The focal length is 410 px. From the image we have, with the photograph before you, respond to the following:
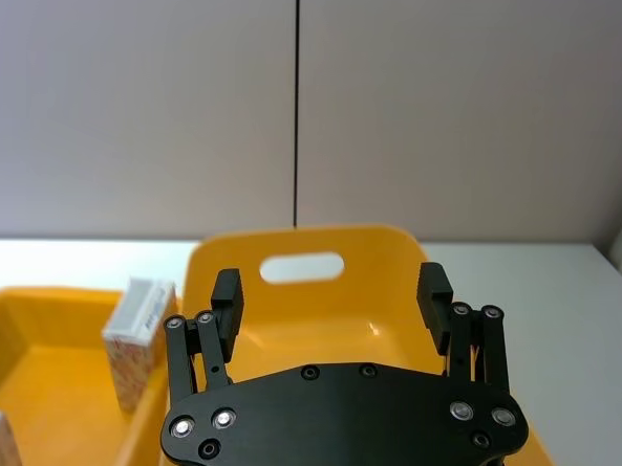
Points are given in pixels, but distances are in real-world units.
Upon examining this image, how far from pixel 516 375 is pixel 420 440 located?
0.33m

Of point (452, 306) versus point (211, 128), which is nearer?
point (452, 306)

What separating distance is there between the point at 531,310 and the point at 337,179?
0.25m

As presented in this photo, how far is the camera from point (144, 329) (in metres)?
0.28

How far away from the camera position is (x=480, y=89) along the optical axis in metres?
0.40

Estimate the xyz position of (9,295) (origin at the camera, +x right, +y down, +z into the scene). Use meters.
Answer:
(-0.247, 0.052, 0.339)

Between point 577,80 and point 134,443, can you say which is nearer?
point 134,443

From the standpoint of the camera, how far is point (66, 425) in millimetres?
317

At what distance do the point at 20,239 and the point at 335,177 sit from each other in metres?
0.38

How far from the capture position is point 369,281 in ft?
1.26

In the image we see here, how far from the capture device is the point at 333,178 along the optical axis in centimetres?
45.4

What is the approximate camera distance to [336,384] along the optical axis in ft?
0.37

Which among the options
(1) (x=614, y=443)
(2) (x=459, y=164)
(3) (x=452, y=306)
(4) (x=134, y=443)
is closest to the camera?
(3) (x=452, y=306)

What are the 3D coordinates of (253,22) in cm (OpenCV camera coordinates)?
(-5.0, -18.3, 35.6)

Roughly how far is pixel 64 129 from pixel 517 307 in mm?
506

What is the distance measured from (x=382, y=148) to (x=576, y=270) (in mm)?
289

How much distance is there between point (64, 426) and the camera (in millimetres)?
316

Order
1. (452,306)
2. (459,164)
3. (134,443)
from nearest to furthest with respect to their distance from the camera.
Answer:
(452,306)
(134,443)
(459,164)

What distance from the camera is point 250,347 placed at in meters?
0.38

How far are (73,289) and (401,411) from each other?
1.073ft

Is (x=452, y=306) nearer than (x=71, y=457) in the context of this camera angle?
Yes

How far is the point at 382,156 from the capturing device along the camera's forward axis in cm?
44.0

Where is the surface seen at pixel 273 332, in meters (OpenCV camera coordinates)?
(-0.036, 0.095, 0.395)
